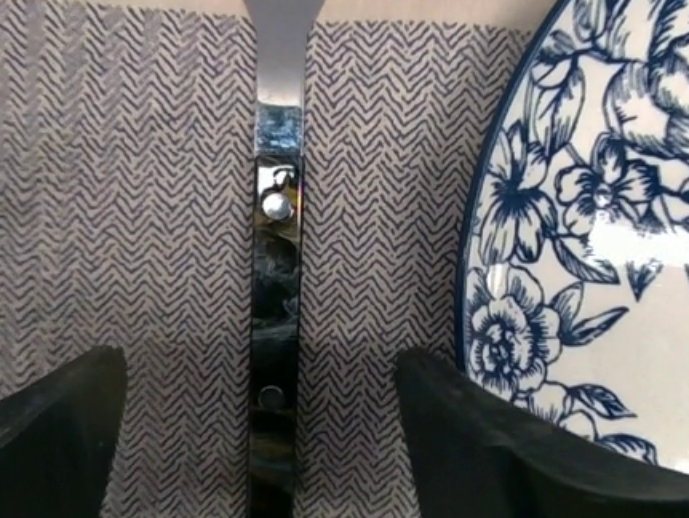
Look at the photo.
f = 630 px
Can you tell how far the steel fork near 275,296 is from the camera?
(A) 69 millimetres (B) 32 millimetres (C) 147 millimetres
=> (C)
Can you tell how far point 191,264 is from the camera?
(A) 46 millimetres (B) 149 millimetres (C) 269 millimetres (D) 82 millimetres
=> (B)
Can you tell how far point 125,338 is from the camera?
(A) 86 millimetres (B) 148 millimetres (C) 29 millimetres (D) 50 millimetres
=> (B)
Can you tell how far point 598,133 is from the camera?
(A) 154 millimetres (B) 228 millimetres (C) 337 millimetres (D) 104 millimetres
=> (A)
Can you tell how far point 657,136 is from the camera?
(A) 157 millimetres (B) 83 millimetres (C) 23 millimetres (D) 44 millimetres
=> (A)
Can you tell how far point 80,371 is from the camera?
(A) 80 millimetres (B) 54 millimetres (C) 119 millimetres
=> (C)
